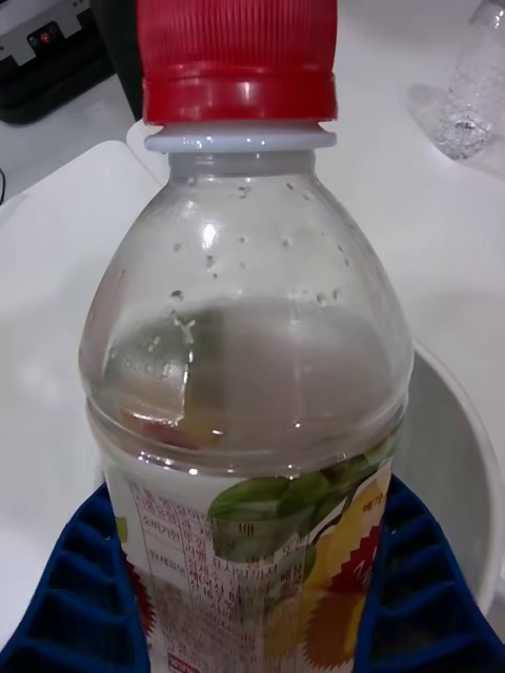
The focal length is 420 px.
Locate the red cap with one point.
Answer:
(238, 58)

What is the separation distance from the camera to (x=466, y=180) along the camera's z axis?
0.52 meters

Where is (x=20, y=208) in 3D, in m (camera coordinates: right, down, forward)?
(-0.349, -0.201, 0.628)

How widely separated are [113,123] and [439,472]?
6.683ft

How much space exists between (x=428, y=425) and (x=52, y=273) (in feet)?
1.72

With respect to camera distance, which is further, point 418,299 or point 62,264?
point 62,264

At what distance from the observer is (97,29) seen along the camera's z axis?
1.79 meters

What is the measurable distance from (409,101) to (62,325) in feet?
1.89

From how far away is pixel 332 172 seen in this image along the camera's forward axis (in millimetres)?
561

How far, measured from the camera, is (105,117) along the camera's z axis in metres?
1.86

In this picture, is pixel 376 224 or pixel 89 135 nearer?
pixel 376 224

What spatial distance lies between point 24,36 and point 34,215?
1.62 meters

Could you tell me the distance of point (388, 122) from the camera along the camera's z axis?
1.900 ft

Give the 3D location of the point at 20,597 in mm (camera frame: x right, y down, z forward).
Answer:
(-234, 266, 419)

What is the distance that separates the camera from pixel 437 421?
0.747 ft

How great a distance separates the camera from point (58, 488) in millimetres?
457

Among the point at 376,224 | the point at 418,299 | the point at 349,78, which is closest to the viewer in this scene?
the point at 418,299

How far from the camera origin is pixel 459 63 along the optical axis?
18.27 inches
